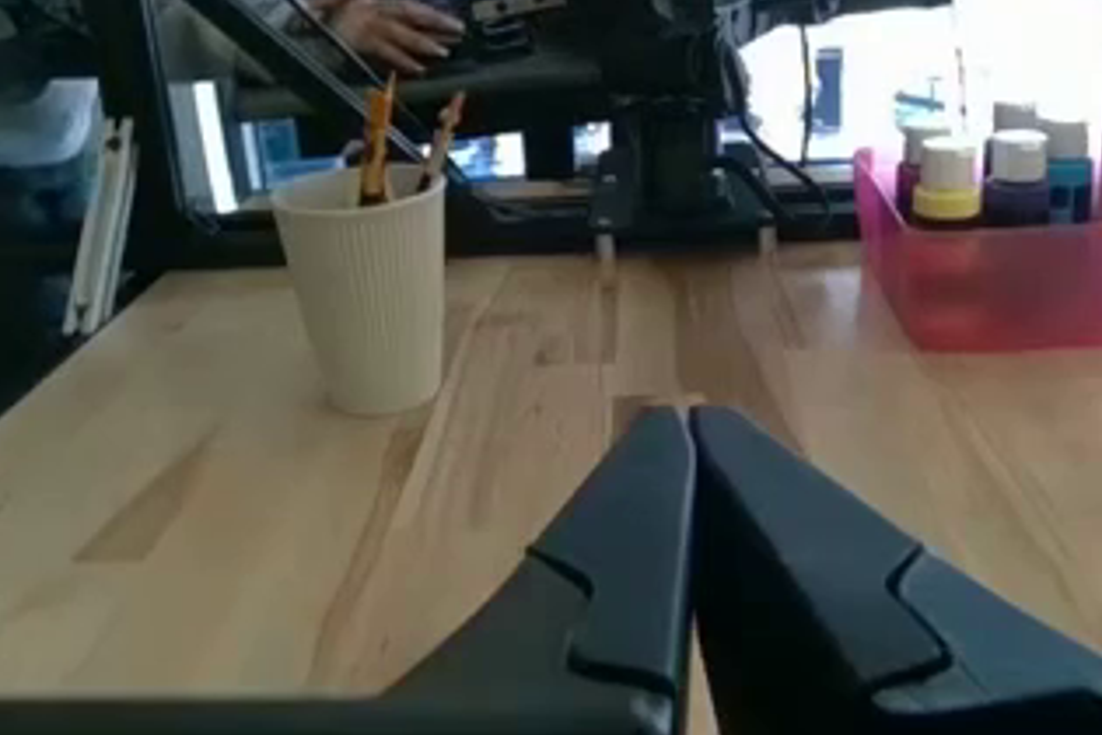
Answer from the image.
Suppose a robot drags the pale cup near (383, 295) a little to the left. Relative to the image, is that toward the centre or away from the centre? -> Away from the centre.
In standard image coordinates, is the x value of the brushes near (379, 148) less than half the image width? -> Yes.
